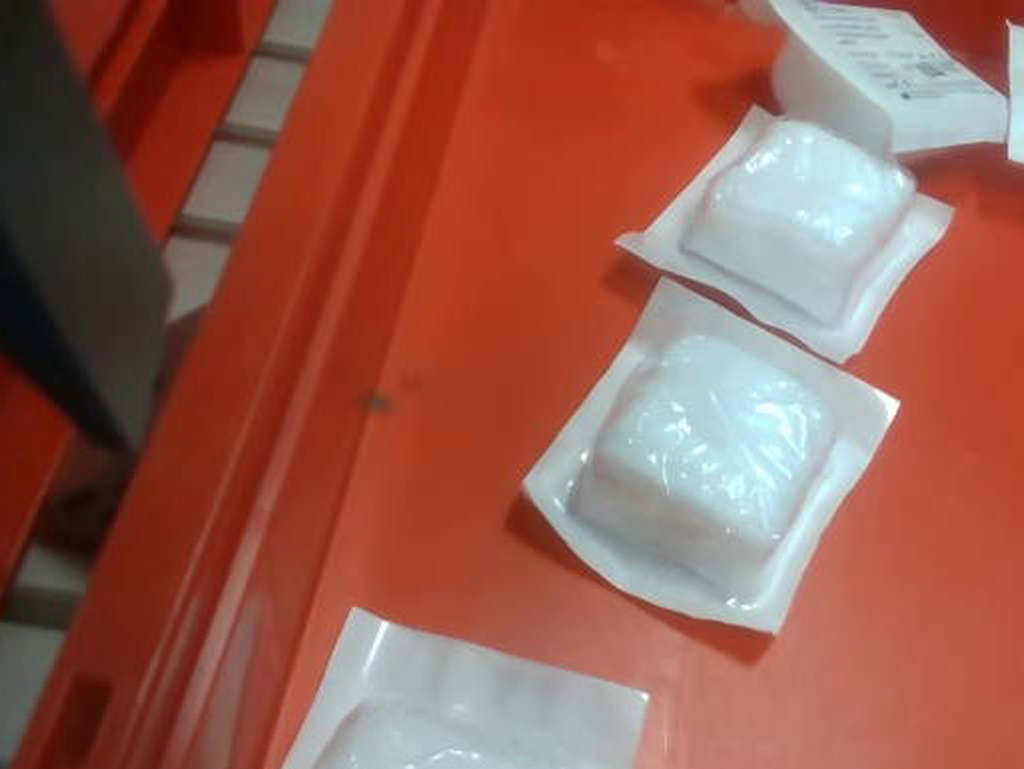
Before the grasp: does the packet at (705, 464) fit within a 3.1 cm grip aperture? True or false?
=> False
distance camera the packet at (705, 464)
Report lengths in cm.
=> 27.9 cm
